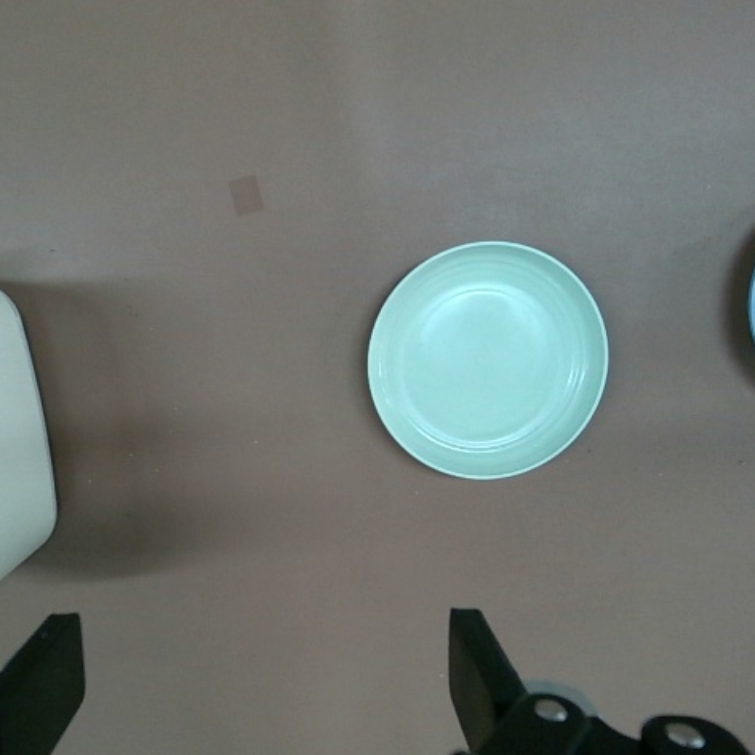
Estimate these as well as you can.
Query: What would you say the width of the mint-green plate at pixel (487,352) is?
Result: About 201 millimeters.
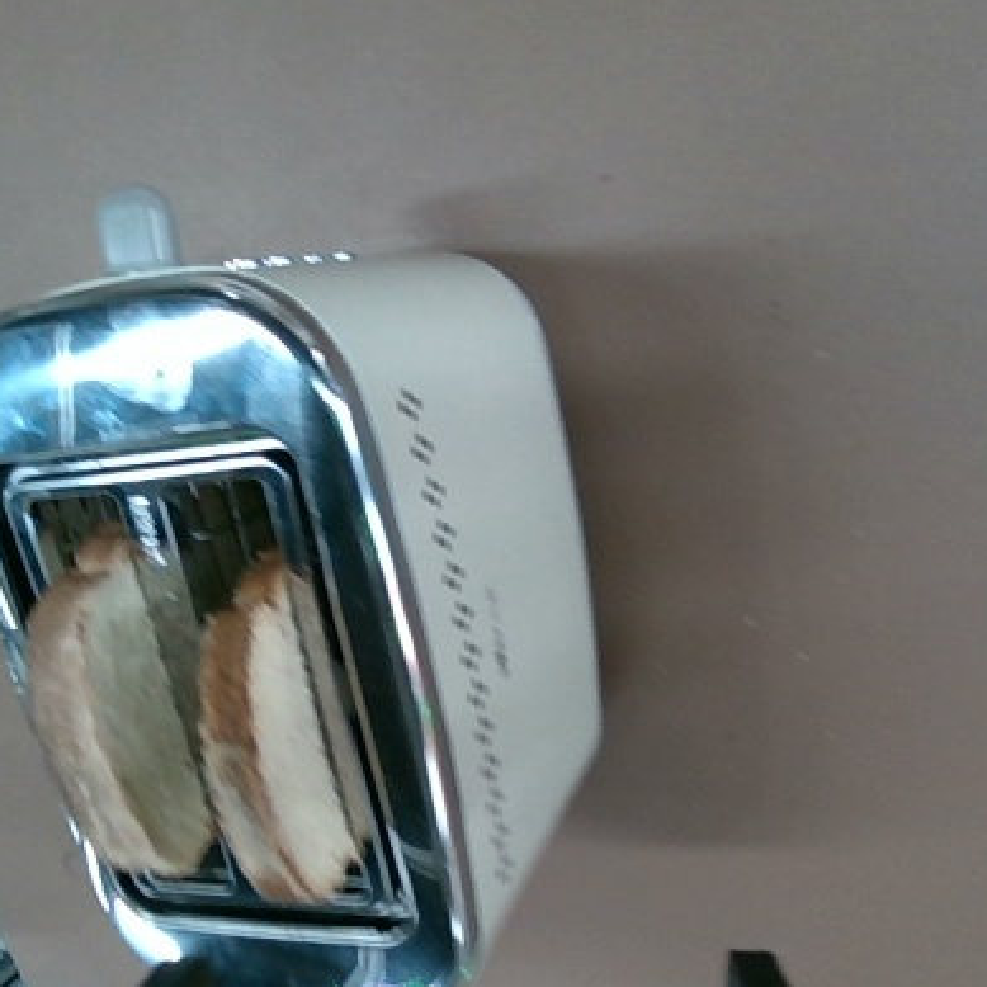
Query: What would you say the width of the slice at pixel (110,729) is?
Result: About 40 millimeters.
